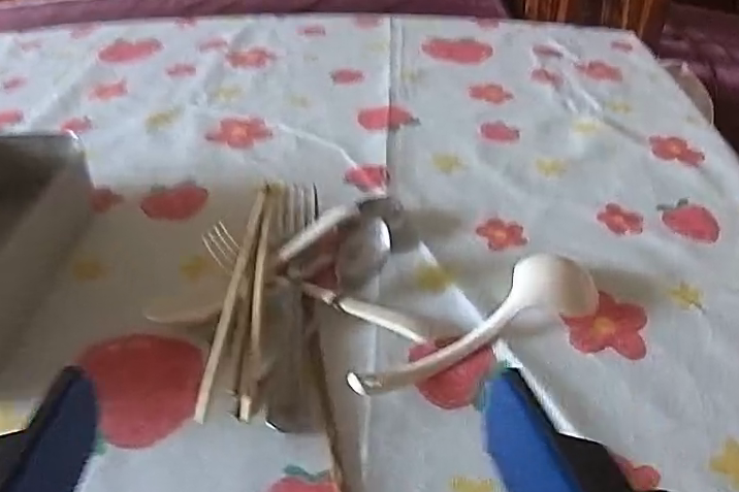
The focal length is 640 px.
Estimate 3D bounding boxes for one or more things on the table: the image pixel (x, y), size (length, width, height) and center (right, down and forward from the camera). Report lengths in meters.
white ladle: [557, 285], [0.152, 0.038, 0.024], [0.058, 0.041, 0.338] m

